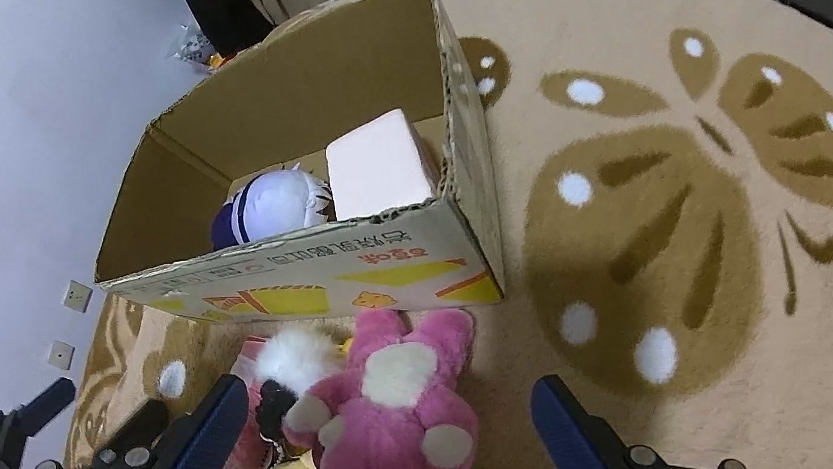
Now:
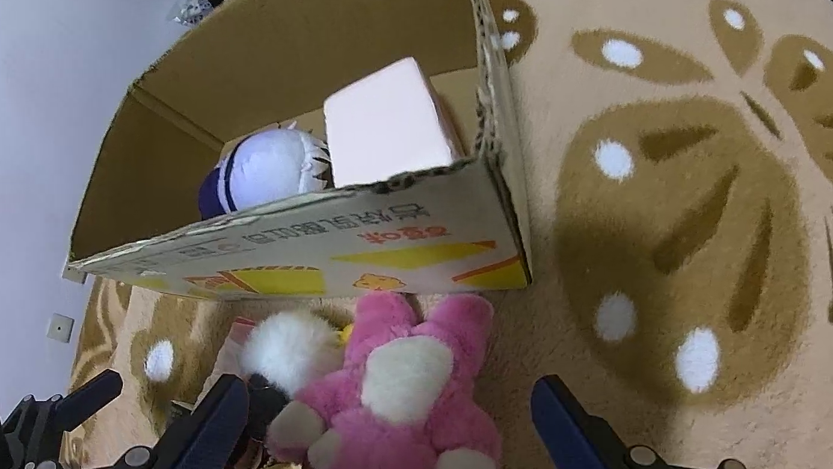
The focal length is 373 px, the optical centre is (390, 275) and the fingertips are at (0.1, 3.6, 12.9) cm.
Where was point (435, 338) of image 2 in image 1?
[422, 343]
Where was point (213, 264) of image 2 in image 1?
[236, 283]
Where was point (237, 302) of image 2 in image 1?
[247, 324]
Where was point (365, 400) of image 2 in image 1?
[365, 392]
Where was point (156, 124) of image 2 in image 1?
[171, 161]
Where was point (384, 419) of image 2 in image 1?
[380, 405]
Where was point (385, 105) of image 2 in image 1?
[377, 151]
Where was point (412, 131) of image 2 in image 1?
[399, 172]
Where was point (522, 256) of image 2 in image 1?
[489, 272]
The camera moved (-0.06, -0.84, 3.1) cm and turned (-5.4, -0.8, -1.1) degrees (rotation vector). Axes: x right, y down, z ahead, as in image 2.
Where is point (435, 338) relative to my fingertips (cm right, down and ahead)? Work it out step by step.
Match in image 1: (422, 343)
Lens distortion: small
Without the rotation = (422, 343) rotated by (5.4, 0.8, 1.1) degrees = (426, 308)
Shift in y = 308 - 338 = -30 px
Pixels from centre = 308 - 275 = 33 px
Depth = (focal length * move down - pixels from centre * move ahead) / shift = (373 * (-0.84) - 33 * 3.1) / (-30) = (-313.32 - 102.3) / (-30) = -415.62 / (-30) = 13.9 cm
Right of the camera = (x - centre x) * depth / focal length = (435 - 390) * 13.9 / 373 = 1.7 cm
Down from the camera = (y - centre y) * depth / focal length = (338 - 275) * 13.9 / 373 = 2.3 cm
Offset = (right, down, depth) - fingertips = (1.7, 2.3, 13.9) - (0.1, 3.6, 12.9) = (1.6, -1.3, 1.0) cm
Is that point where the fingertips would close? maybe
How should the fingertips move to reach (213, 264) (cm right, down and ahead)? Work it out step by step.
Match in image 1: (236, 283)
Lens distortion: too large to triangulate
Estimated depth: about 13.7 cm
Right of the camera: about -7.1 cm
Down from the camera: about -0.4 cm
Offset = (right, down, depth) - fingertips = (-7.1, -0.4, 13.7) - (0.1, 3.6, 12.9) = (-7.2, -4.0, 0.8) cm
Is that point where the fingertips would close? no
